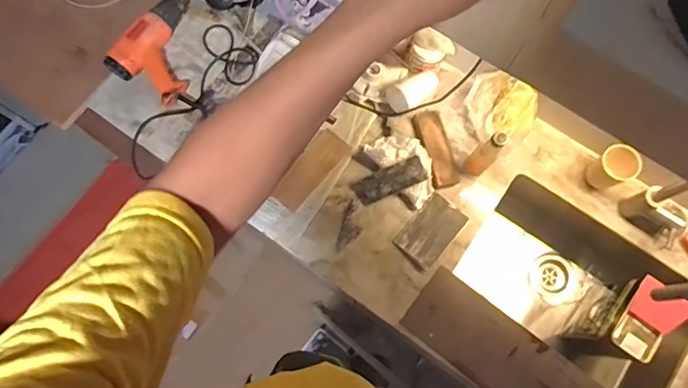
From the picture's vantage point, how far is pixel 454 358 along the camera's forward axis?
1.03 metres

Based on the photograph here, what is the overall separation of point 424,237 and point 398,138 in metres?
0.23

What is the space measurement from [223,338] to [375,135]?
41.88 inches

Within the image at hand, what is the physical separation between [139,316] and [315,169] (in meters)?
0.82

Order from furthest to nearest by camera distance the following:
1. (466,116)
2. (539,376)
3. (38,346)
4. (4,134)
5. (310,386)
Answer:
(4,134), (466,116), (539,376), (310,386), (38,346)

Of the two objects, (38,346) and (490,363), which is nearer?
(38,346)

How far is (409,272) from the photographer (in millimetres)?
1071

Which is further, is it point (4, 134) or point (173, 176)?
point (4, 134)

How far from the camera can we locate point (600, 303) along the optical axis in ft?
4.08

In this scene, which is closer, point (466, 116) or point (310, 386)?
point (310, 386)

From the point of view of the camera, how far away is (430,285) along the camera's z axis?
1.07 meters

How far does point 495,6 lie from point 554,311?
3.456ft

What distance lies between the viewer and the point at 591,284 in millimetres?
1278

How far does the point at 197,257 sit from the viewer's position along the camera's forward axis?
349mm

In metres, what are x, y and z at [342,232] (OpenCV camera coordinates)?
(-0.002, 0.084, 1.090)

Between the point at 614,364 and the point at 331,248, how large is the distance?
785 mm

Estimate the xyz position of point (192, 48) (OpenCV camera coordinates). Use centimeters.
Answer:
(-36.4, -34.9, 118.8)

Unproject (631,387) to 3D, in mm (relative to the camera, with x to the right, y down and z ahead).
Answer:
(704, 474, 1212)

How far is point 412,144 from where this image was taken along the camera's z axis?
3.586 feet

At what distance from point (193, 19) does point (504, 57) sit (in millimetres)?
899

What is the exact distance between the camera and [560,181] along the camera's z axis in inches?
44.21

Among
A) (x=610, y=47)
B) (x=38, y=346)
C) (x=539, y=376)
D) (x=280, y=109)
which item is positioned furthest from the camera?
(x=539, y=376)

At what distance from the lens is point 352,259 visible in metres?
1.07
